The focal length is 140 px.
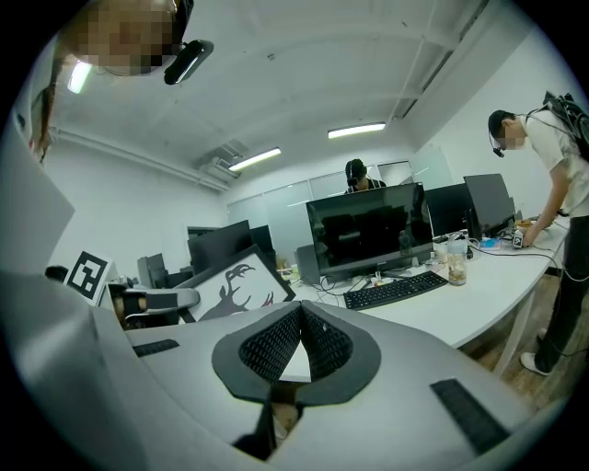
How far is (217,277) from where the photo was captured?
21.8 cm

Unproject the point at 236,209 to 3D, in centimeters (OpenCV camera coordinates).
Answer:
(-175.8, -70.8, 359.9)

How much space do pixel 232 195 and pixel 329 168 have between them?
2679 mm

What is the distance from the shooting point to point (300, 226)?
3.25 metres

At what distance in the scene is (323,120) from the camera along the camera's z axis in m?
2.65

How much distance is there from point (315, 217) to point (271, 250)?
59.9 cm

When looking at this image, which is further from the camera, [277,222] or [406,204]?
[277,222]

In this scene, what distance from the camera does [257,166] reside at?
11.228 feet

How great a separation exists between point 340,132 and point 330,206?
2.52 m

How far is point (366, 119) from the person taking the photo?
102.66 inches

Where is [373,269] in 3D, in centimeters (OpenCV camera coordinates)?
(39.3, 18.3, 68.4)

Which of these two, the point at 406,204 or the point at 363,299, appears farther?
the point at 406,204

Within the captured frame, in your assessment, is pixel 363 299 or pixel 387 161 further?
pixel 387 161

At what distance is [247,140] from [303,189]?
71.25 inches

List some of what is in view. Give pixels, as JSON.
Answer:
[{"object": "jar", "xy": [453, 263]}]

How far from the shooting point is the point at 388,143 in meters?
2.73

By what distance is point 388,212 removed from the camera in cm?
58.1

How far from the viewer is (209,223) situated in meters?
3.18
